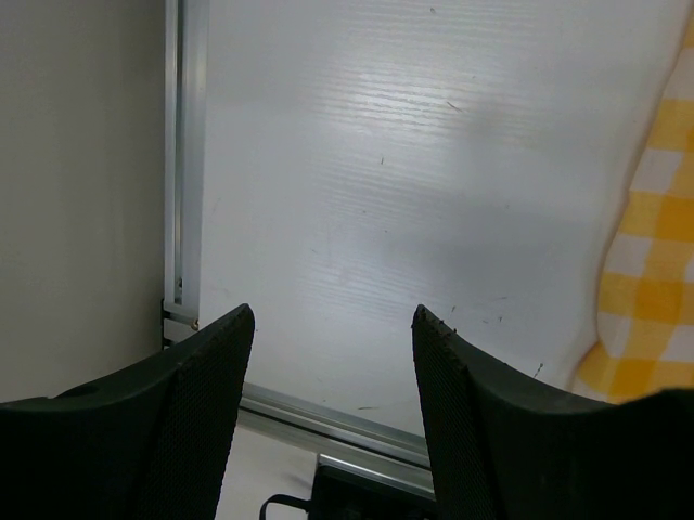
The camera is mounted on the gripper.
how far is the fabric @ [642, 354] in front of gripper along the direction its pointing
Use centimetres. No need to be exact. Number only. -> 4
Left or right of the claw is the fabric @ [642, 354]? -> right
